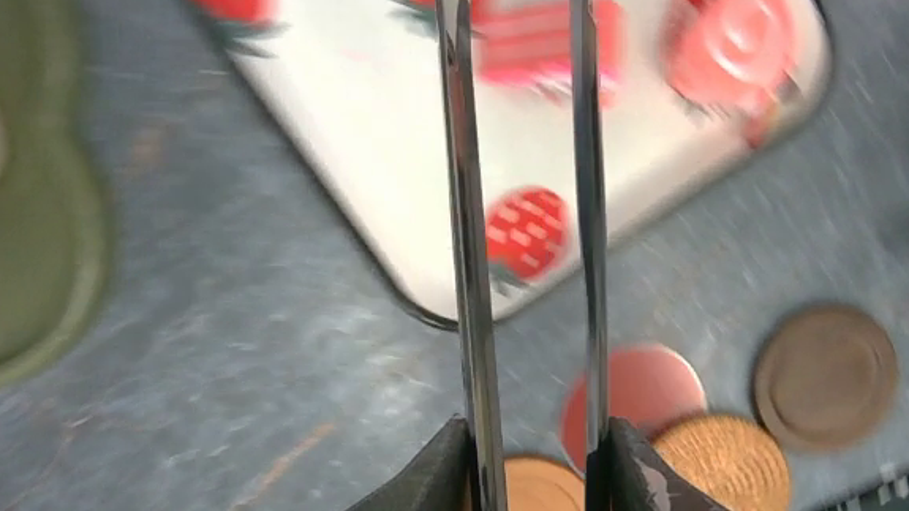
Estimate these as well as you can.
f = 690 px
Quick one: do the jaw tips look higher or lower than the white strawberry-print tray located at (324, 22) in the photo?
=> Lower
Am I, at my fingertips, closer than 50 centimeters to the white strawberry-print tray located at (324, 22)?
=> Yes
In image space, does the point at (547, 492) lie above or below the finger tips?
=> Below
